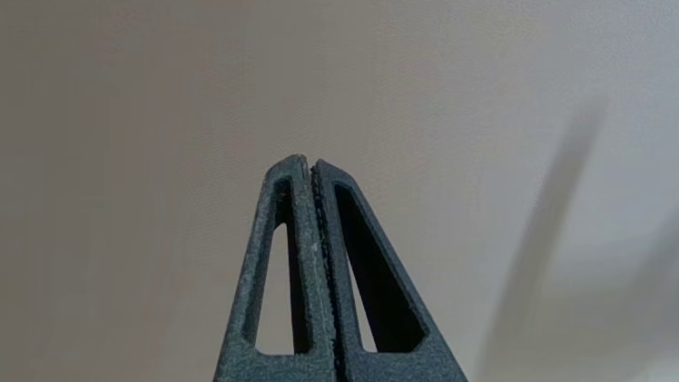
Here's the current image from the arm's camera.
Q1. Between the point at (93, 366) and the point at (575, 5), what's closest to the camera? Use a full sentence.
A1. Between the point at (575, 5) and the point at (93, 366), the nearer to the camera turns out to be the point at (575, 5).

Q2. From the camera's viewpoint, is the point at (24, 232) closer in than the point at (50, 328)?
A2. yes

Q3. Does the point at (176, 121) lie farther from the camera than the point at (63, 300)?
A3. no

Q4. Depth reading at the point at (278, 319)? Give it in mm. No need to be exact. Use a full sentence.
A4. The camera sees the point at (278, 319) at a depth of 555 millimetres.

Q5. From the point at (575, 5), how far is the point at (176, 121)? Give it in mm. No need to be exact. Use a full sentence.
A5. The distance separating the point at (575, 5) and the point at (176, 121) is roughly 277 millimetres.

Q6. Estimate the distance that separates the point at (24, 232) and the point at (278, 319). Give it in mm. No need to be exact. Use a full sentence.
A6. Measured point to point, the point at (24, 232) and the point at (278, 319) are 241 millimetres apart.

